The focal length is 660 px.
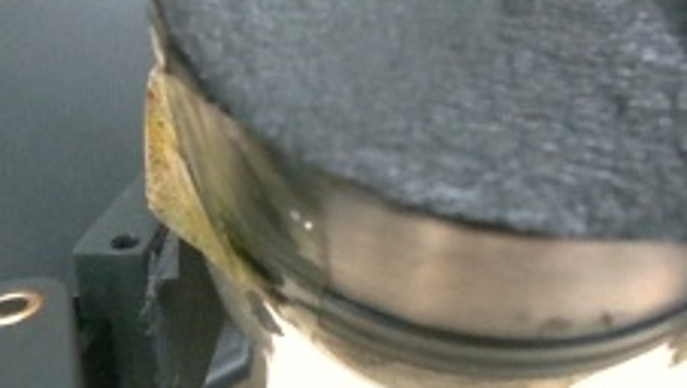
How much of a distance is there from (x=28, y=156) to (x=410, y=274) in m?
0.168

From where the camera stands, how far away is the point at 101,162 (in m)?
0.188

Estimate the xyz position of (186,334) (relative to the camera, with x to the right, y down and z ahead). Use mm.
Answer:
(-19, 17, 82)

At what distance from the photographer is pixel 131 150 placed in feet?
0.626

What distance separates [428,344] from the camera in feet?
0.179

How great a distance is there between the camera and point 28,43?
210 mm

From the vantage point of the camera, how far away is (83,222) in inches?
7.00

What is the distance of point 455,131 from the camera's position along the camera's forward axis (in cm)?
4.5

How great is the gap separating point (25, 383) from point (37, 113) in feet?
0.507

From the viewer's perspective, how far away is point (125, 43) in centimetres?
21.3

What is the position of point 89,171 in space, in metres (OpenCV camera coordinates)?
(-0.071, -0.007, 0.187)

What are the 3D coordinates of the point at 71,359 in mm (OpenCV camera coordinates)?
(-25, 15, 63)

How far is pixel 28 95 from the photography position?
199 mm

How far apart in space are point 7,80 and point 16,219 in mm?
50

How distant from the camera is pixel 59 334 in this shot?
6.6cm
